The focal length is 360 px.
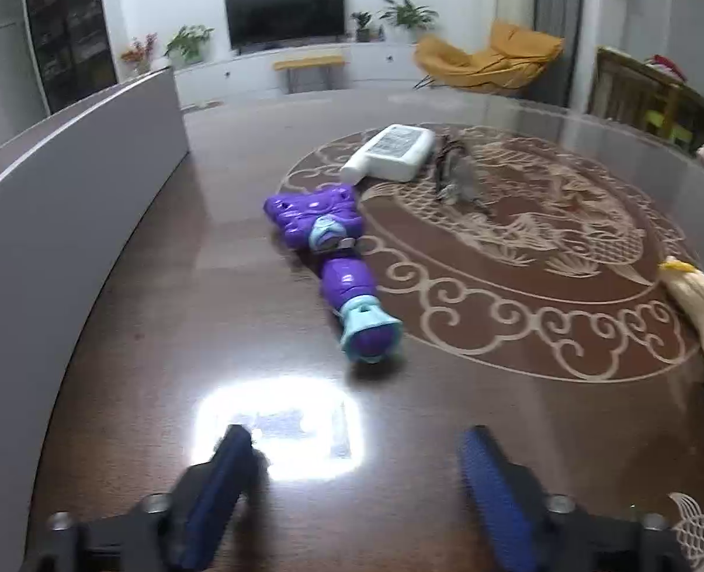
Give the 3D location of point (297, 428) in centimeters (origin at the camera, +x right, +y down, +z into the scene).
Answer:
(-1.9, 4.9, 11.8)

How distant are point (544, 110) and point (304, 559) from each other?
0.613 metres

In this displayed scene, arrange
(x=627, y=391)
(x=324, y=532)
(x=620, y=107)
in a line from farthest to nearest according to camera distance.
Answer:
(x=620, y=107) → (x=627, y=391) → (x=324, y=532)

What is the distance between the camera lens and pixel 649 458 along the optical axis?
0.096 meters

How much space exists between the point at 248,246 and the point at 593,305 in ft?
0.620

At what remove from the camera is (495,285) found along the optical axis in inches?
6.64

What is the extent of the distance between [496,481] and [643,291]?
17.4cm

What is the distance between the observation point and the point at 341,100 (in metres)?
0.427

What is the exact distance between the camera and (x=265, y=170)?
10.52 inches

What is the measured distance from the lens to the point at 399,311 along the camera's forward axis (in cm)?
15.6

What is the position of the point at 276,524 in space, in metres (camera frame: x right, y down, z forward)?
(-0.024, 0.073, 0.093)

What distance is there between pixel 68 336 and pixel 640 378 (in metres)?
0.279

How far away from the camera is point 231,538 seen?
88 mm

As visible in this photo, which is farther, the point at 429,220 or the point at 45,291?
the point at 429,220

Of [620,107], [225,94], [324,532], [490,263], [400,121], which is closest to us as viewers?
[324,532]

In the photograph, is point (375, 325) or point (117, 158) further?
point (117, 158)

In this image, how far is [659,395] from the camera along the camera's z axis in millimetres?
116

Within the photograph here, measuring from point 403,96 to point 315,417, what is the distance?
1.541 feet

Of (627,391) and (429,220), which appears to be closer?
(627,391)

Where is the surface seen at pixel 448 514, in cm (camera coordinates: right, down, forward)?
(3.1, 7.0, 9.3)

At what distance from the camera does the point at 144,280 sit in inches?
7.04

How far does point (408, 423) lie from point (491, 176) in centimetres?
21.6

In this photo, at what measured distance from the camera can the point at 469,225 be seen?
0.207 meters
